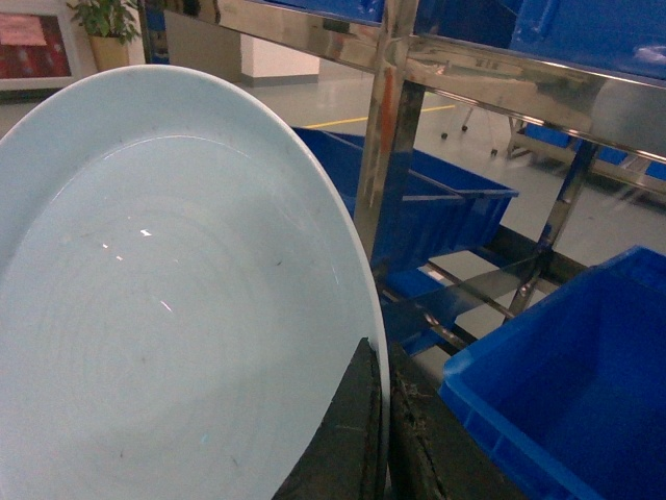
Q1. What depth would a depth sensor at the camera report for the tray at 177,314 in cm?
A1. about 13.1 centimeters

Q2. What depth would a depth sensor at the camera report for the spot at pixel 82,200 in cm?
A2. about 14.7 centimeters

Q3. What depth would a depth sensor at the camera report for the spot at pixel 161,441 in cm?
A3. about 12.5 centimeters

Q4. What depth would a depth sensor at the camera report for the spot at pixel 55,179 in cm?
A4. about 14.6 centimeters

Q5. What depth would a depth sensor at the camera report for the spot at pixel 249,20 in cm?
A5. about 58.9 centimeters

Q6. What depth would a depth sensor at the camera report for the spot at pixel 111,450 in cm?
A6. about 12.9 centimeters

